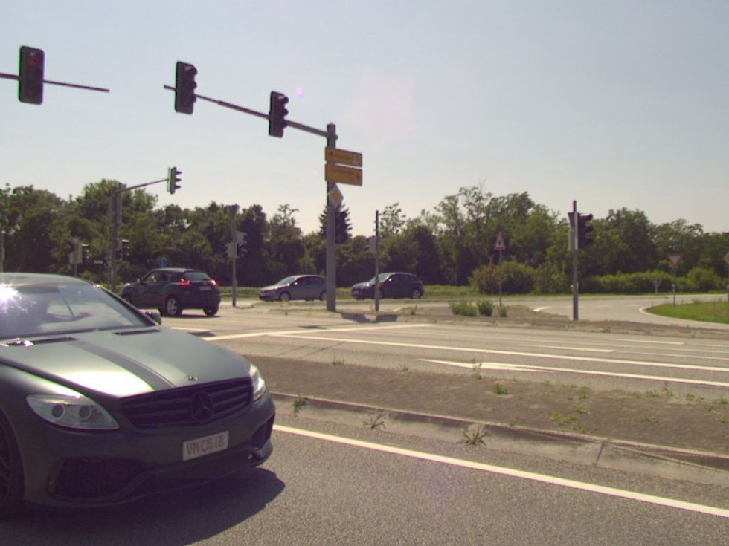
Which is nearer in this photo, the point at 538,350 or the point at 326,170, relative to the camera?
the point at 538,350

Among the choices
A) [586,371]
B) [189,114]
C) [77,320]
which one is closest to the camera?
[77,320]

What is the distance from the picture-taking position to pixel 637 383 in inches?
346

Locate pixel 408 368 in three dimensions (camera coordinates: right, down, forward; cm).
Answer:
(58, 126, 1015)

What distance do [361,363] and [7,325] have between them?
219 inches

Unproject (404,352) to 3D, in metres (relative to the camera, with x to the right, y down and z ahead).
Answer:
(0.64, 1.26, 12.27)

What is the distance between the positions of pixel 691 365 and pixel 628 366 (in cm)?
90

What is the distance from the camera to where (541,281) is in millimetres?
73458

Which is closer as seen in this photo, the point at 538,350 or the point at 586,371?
the point at 586,371

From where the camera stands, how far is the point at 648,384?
8723 millimetres

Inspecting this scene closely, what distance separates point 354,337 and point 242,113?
10.4 metres

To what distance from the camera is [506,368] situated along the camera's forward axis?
33.3ft

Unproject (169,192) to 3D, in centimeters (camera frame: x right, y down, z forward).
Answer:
(-1009, -407, 3779)

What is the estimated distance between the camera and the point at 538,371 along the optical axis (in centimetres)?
967

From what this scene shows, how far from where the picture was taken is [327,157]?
25.5 meters

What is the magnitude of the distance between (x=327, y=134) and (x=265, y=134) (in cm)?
304

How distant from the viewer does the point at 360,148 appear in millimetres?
26537

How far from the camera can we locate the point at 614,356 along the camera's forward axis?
11.6 m

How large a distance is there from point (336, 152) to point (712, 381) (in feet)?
60.9

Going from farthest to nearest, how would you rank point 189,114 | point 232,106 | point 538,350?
point 232,106 → point 189,114 → point 538,350

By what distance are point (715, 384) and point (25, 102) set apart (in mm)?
16832

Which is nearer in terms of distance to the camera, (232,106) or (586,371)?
(586,371)

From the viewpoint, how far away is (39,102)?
1858 cm
